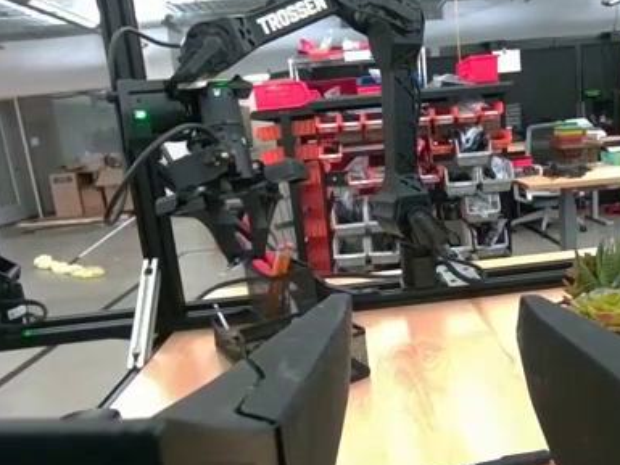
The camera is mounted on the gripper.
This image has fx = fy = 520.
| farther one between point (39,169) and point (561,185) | point (39,169) |
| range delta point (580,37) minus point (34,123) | -0.80 m |
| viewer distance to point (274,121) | 2.78 m |
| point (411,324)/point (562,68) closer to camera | point (411,324) |
